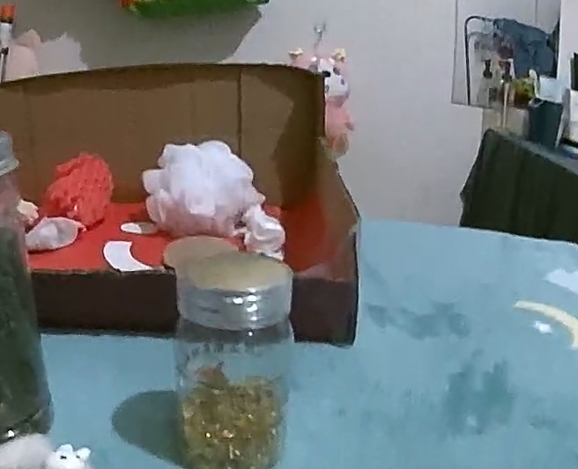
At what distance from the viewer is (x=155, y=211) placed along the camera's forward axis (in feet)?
1.433

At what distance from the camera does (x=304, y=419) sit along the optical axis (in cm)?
22.8

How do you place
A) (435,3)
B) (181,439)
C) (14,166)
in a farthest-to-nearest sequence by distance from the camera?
(435,3) → (181,439) → (14,166)

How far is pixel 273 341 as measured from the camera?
7.19 inches

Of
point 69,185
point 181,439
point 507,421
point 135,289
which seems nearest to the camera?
point 181,439

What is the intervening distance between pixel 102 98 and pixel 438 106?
0.997 meters

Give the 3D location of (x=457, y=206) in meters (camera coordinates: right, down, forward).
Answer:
(0.443, -0.091, 1.384)

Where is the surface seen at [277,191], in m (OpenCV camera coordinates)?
(-0.011, -0.042, 0.525)

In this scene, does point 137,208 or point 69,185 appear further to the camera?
point 137,208

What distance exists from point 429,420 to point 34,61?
127.4cm

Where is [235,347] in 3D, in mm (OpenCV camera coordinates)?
(-18, 37, 175)

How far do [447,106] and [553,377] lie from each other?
1126mm

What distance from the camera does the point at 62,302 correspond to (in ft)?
0.904

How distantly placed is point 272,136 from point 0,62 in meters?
0.962

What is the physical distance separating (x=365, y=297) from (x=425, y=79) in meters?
1.066

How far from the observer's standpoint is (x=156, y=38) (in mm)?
1238

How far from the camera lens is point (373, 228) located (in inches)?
19.80

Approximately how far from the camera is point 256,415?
0.185 meters

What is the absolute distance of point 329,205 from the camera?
1.290 ft

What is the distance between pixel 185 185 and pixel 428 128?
40.34 inches

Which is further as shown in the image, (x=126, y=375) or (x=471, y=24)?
(x=471, y=24)

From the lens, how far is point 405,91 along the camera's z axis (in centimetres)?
129.1

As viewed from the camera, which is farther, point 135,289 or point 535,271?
point 535,271
